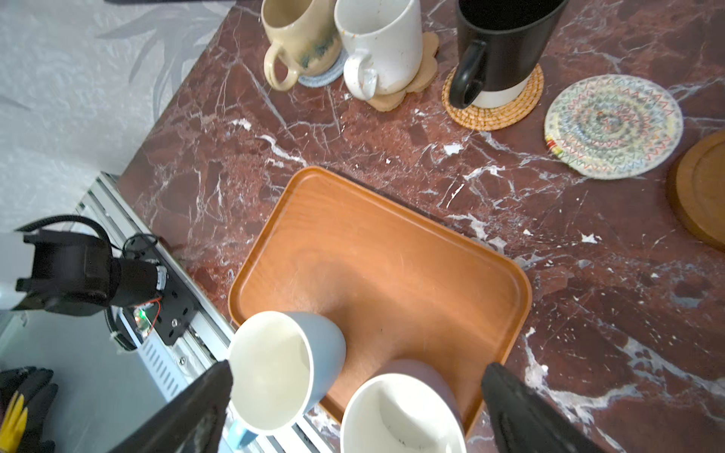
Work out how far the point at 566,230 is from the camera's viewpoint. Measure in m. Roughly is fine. 0.25 meters.
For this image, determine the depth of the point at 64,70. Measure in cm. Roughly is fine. 44 centimeters.
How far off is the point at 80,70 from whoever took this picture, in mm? 459 millimeters.
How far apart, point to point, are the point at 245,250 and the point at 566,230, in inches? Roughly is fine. 15 inches.
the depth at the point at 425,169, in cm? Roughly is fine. 31 centimeters.
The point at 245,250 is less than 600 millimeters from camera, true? Yes.
